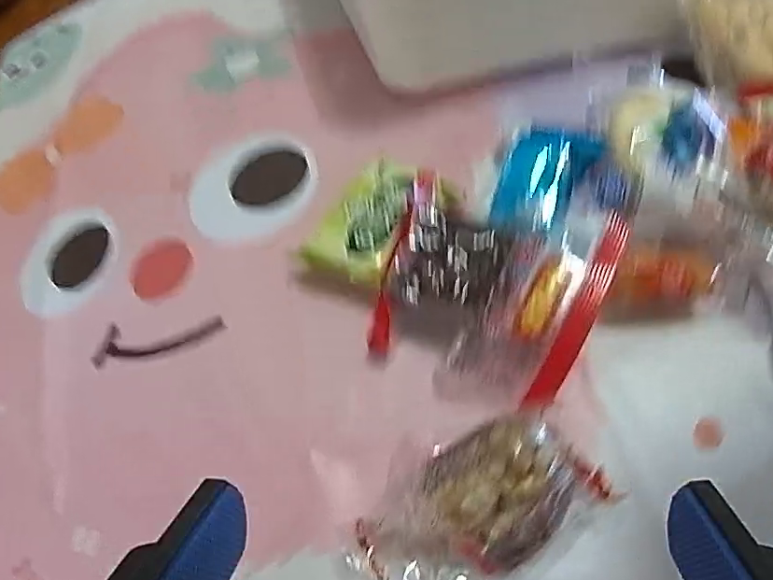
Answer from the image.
Suppose a light puff of air blows the green snack packet at column 352, row 241 slightly toward the camera's right. Do the green snack packet at column 352, row 241 and the red-edged packet at column 524, row 346 end up further apart or closer together? Closer together
Suppose a caption reads 'the red-edged packet at column 524, row 346 appears on the right side of the green snack packet at column 352, row 241'. Is the caption in error? No
